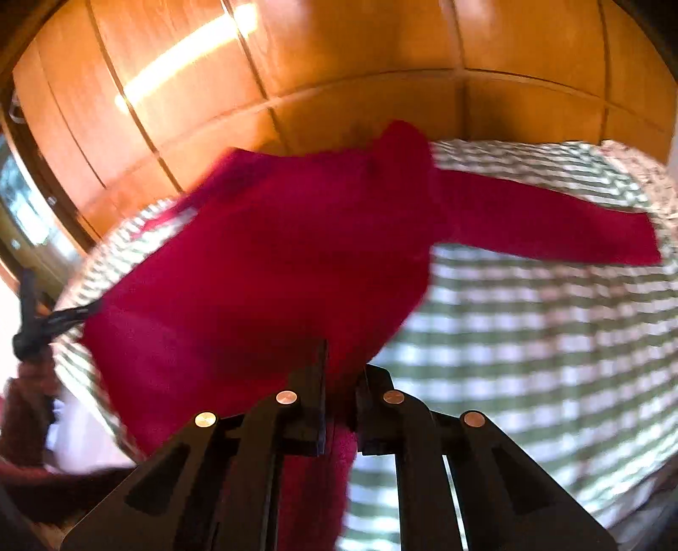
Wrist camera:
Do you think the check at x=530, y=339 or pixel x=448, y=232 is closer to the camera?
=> It's the check at x=530, y=339.
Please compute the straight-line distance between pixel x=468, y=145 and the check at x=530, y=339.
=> Roughly 34.2cm in a straight line.
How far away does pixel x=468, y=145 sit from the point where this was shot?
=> Somewhere near 35.8cm.
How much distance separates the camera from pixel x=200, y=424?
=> Approximately 6.1cm.
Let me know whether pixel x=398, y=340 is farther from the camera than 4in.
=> Yes
